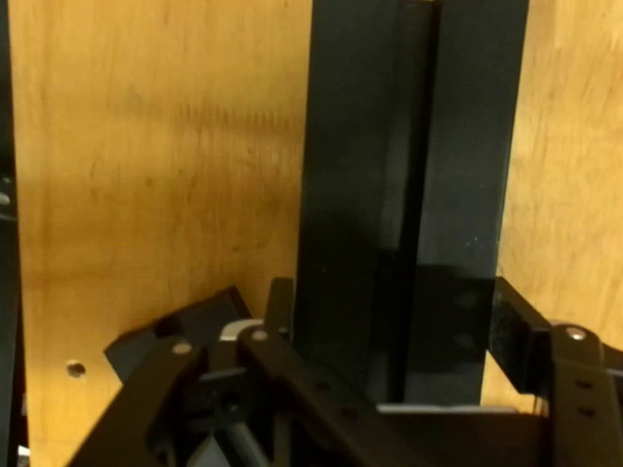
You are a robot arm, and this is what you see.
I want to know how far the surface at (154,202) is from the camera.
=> Close to 8.2 inches.
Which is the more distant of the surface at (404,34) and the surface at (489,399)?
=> I think the surface at (489,399).
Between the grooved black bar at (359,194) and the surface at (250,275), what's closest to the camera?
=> That would be the grooved black bar at (359,194).
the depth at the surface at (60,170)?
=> Its depth is about 8.1 inches.
